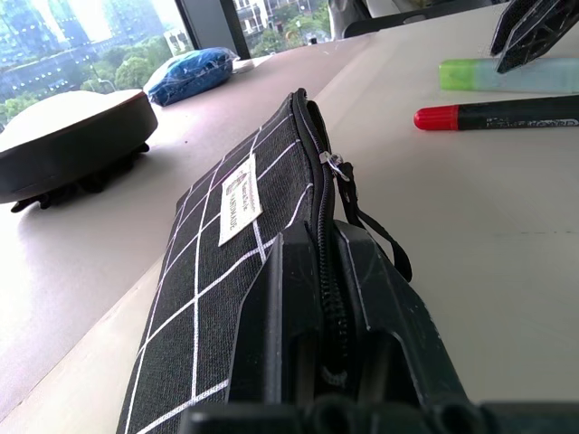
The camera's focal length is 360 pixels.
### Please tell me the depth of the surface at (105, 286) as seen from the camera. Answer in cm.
23.7

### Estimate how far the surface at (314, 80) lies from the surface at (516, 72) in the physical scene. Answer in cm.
27.4

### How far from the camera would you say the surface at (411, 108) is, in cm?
32.4

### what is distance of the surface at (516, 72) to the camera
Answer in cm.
27.3

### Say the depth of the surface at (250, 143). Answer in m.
0.213

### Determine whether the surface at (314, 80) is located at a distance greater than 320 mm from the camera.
yes

